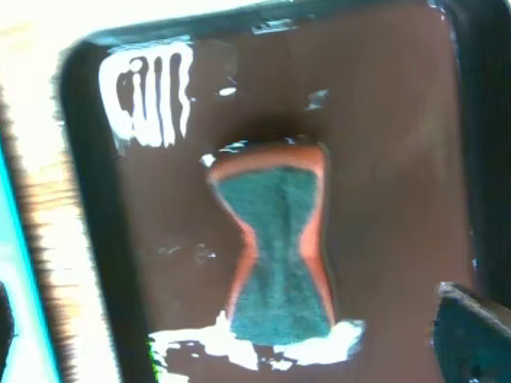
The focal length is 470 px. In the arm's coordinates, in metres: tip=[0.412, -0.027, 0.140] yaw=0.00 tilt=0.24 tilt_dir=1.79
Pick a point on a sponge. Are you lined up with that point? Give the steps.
Sponge: at (269, 179)
Where the gripper would land: (236, 161)
Error right in the picture: about 0.014 m
Error up in the picture: about -0.006 m
Picture right, in the arm's axes = (cos(yaw), sin(yaw)) = (cos(0.00), sin(0.00)) = (1.000, 0.000)
Picture up, in the arm's axes = (-sin(yaw), cos(yaw)) = (0.000, 1.000)
Move = error right * picture right + error up * picture up = 0.014 * (1.000, 0.000) + (-0.006) * (0.000, 1.000) = (0.014, -0.006) m
Target = tip + move = (0.412, -0.027) + (0.014, -0.006) = (0.426, -0.033) m
Length of the move = sqrt(0.014^2 + (-0.006)^2) = 0.015 m
Lined up (within 0.02 m)? 0.015 < 0.02, so yes
